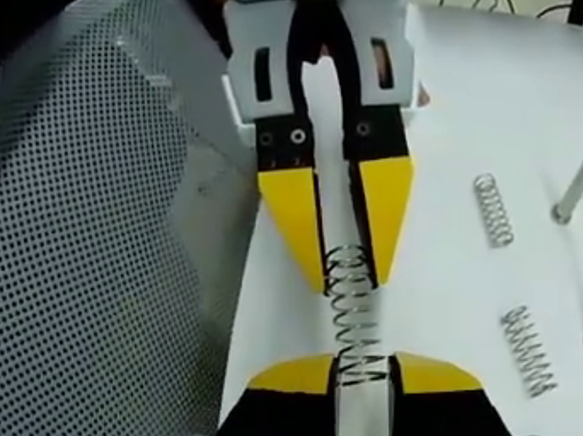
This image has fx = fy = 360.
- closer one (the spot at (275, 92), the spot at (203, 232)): spot at (275, 92)
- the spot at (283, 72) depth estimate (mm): 138
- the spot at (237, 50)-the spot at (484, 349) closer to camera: spot at (237, 50)
